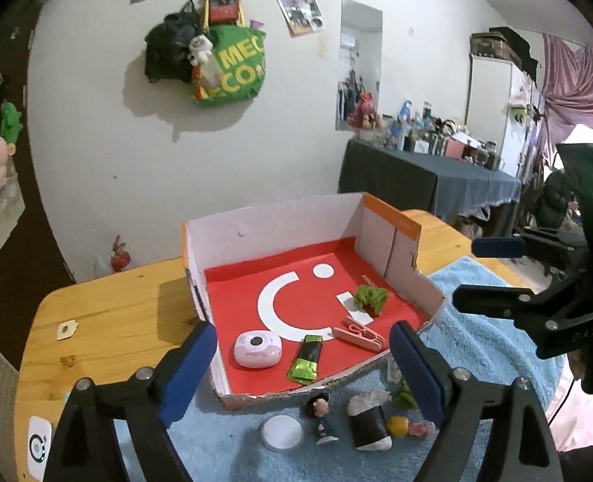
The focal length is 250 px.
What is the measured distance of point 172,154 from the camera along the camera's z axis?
104.7 cm

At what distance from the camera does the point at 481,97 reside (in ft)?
4.355

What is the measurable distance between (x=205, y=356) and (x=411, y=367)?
0.088 metres

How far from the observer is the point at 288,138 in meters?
1.238

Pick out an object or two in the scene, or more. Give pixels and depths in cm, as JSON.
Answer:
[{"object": "pink peg", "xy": [358, 334], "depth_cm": 26.3}, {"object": "cardboard box", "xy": [270, 227], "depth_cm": 35.6}, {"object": "green scrunchie", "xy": [370, 298], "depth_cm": 29.9}, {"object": "green-black packet", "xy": [306, 358], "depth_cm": 23.2}, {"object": "dark-clothed side table", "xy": [422, 179], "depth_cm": 90.1}, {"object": "wooden table", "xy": [114, 300], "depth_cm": 31.8}]

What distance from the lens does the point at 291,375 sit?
0.221 meters

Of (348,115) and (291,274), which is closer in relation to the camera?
(291,274)

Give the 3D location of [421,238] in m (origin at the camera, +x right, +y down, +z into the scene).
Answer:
(0.275, -0.009, 0.490)

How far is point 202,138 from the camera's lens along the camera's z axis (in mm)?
1069

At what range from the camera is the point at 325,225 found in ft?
1.274

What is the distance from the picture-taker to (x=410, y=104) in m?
1.349

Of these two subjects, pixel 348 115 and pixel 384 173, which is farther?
pixel 348 115

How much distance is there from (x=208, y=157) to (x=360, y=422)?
1.228 m

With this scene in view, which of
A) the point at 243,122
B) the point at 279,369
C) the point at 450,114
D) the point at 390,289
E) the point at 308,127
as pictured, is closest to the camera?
the point at 279,369

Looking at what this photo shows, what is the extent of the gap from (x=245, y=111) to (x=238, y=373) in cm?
116.9

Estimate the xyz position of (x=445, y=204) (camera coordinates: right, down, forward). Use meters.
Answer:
(0.648, -0.170, 0.925)

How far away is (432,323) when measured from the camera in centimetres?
25.3

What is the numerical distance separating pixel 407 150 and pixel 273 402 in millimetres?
1404
